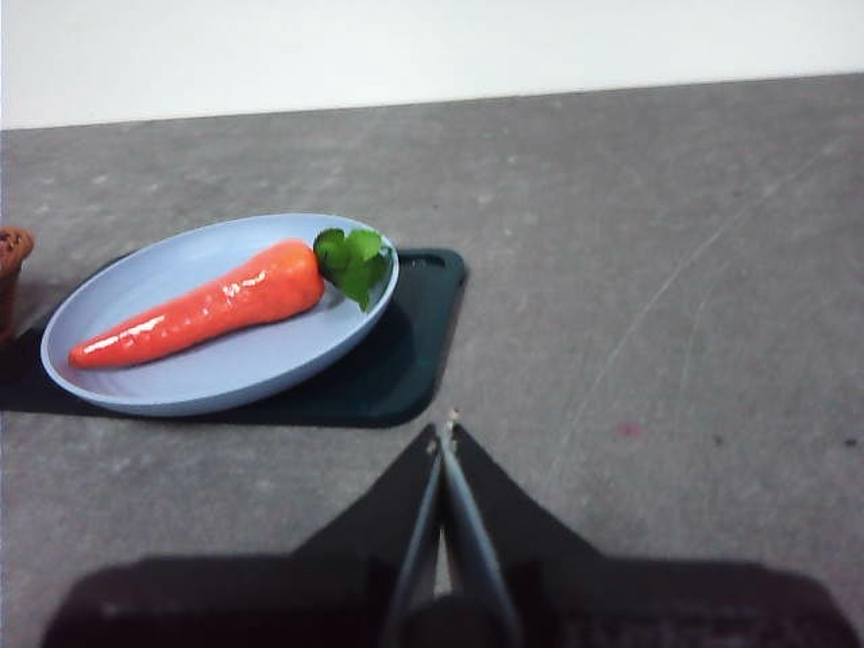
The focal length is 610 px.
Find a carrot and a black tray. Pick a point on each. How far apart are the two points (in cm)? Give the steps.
Carrot: pixel (277, 284), depth ≈ 34.1 cm
Black tray: pixel (382, 384), depth ≈ 30.9 cm
Gap across the image ≈ 8.1 cm
Depth gap = 34.1 − 30.9 = 3.2 cm
Distance = √(gap across the image² + depth gap²) = √(8.1² + 3.2²) = 8.7 cm
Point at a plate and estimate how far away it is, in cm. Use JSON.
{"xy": [240, 367], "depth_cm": 32.9}
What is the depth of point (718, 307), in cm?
33.7
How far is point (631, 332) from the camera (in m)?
0.328
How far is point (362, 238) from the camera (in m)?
0.343
